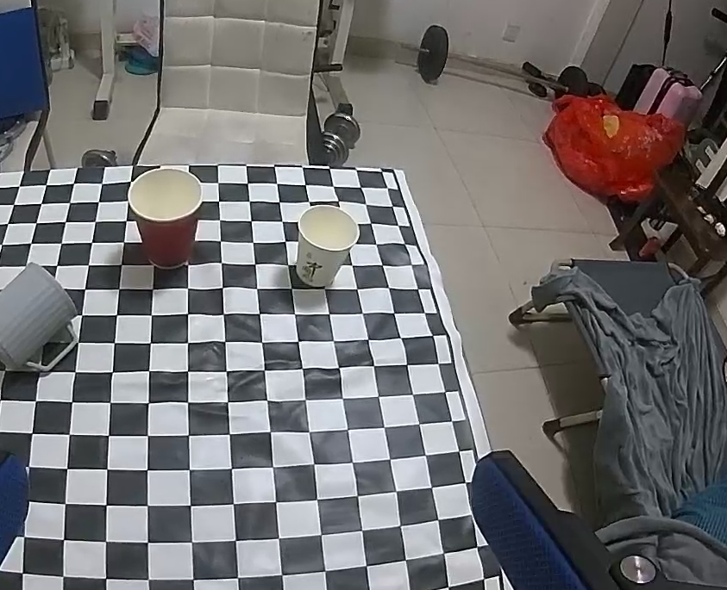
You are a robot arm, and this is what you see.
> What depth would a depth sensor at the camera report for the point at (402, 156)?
219 centimeters
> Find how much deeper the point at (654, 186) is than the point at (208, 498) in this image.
142 centimeters
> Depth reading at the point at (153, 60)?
212 centimeters
